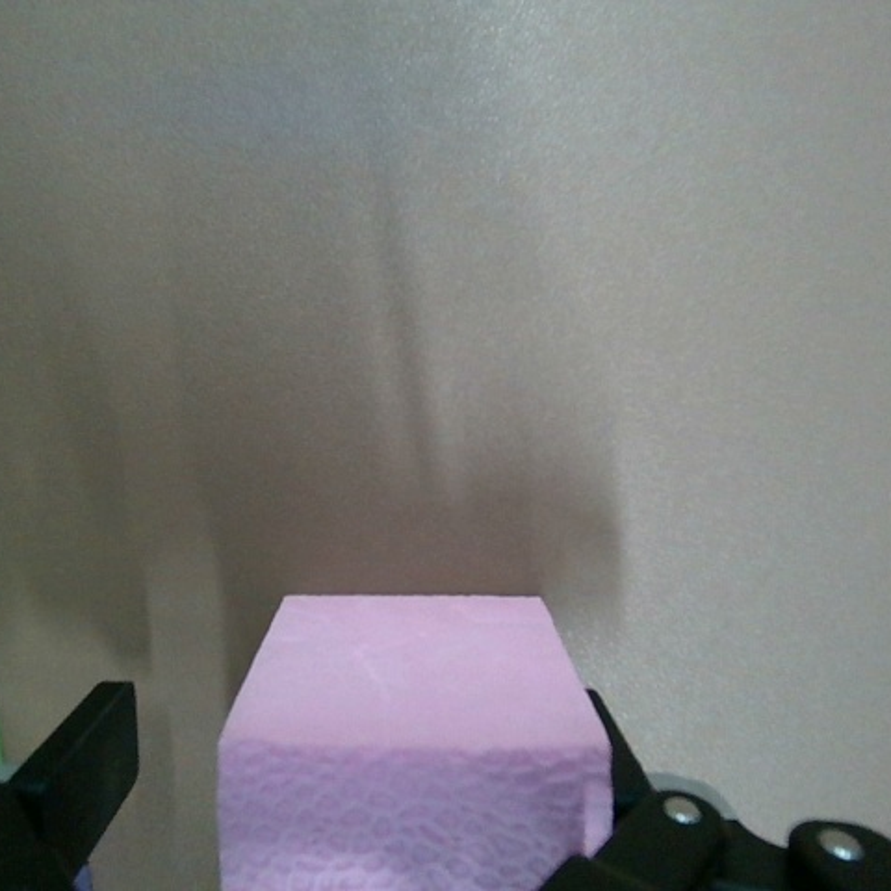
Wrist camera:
lateral correction for the deeper pink block at (416, 741): right
